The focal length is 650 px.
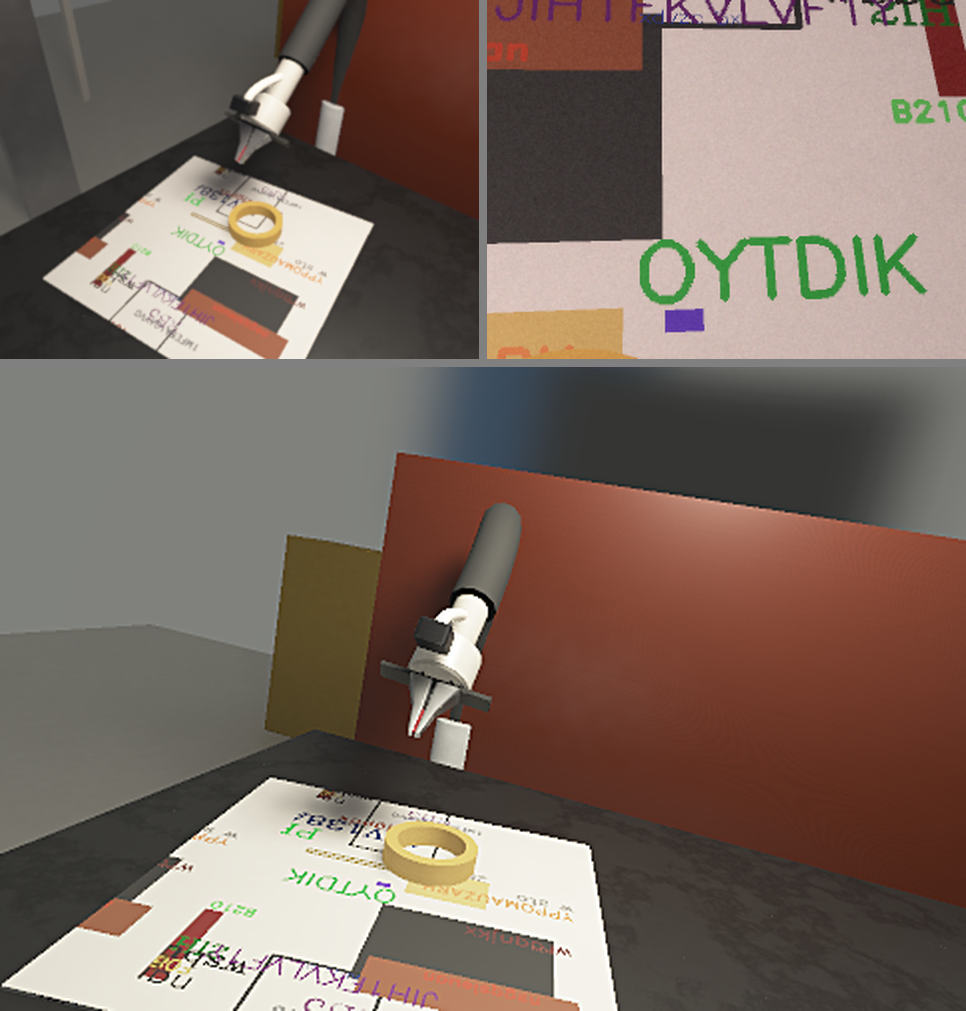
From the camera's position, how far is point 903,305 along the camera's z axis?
240mm

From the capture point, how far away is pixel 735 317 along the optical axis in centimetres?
23.6

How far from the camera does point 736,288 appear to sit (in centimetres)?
24.1

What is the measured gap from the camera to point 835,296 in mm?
241

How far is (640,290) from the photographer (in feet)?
0.786

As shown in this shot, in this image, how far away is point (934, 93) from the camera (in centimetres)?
28.9

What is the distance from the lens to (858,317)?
0.237 meters

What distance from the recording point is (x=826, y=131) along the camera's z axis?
0.907ft
